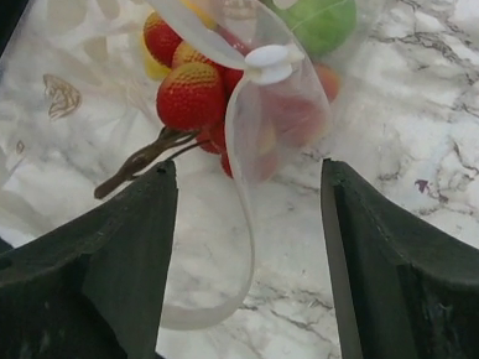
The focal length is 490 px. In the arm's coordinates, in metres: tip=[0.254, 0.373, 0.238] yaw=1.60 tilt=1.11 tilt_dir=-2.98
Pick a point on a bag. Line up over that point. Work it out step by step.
Bag: at (270, 73)
Where the gripper would land: (345, 199)
Offset right in the picture ≈ 0.000 m
Offset up in the picture ≈ 0.039 m
Picture right, in the arm's axes = (cos(yaw), sin(yaw)) = (cos(1.60), sin(1.60)) = (-0.029, 1.000)
Picture up, in the arm's axes = (-sin(yaw), cos(yaw)) = (-1.000, -0.029)
Move = offset right * picture right + offset up * picture up = 0.000 * (-0.029, 1.000) + 0.039 * (-1.000, -0.029) = (-0.039, -0.001) m
Target = tip + move = (0.254, 0.373) + (-0.039, -0.001) = (0.215, 0.372) m
Length of the move = sqrt((-0.039)^2 + (-0.001)^2) = 0.039 m
Already lined up (within 0.02 m)? 0.039 >= 0.02, so no
